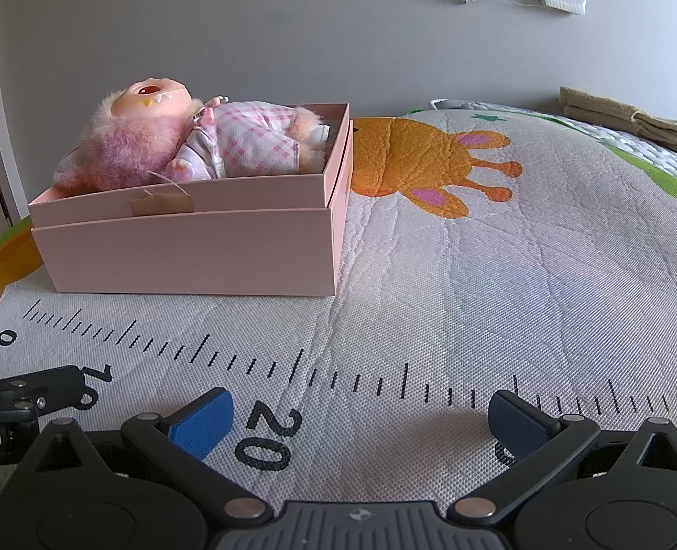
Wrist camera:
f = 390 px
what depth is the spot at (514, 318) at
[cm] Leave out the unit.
18.6

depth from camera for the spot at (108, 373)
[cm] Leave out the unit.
16.1

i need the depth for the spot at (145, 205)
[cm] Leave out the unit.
18.3

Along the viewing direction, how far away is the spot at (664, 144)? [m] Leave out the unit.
0.680

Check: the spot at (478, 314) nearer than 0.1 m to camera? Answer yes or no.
no

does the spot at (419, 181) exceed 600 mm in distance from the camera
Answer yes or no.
no

